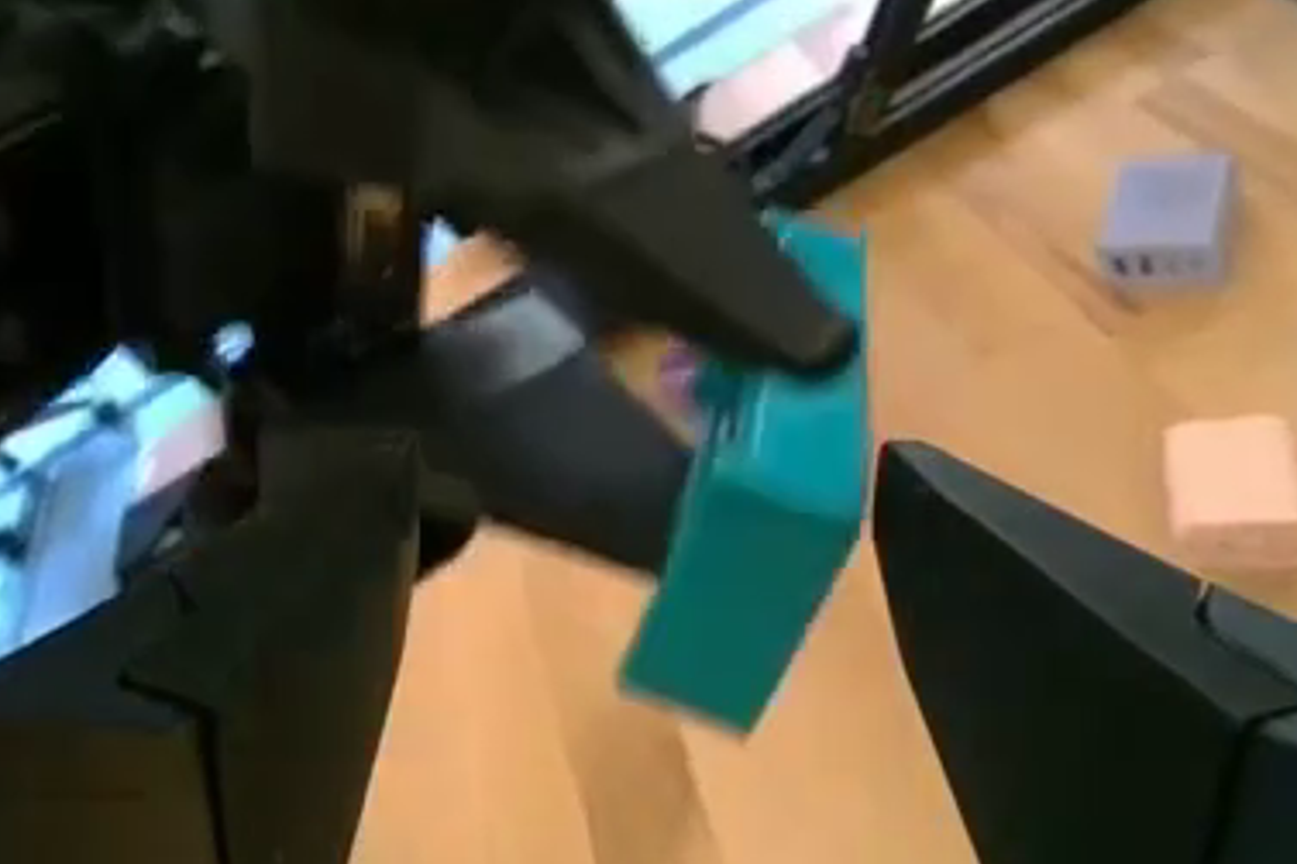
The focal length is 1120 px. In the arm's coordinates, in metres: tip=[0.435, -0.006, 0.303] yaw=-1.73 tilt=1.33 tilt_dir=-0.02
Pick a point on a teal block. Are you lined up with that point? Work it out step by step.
Teal block: pixel (772, 514)
Going straight down, the gripper lands at: (681, 536)
Gap right in the picture ≈ 0.010 m
Gap up in the picture ≈ -0.004 m
Picture right, in the arm's axes = (cos(yaw), sin(yaw)) = (cos(-1.73), sin(-1.73)) = (-0.159, -0.987)
Picture up, in the arm's axes = (-sin(yaw), cos(yaw)) = (0.987, -0.159)
Move = gap right × picture right + gap up × picture up = 0.010 × (-0.159, -0.987) + (-0.004) × (0.987, -0.159) = (-0.006, -0.009) m
Target = tip + move = (0.435, -0.006) + (-0.006, -0.009) = (0.429, -0.015) m
Distance to move = √((-0.006)² + (-0.009)²) = 0.011 m
Lined up (within 0.02 m)? 0.011 < 0.02, so yes
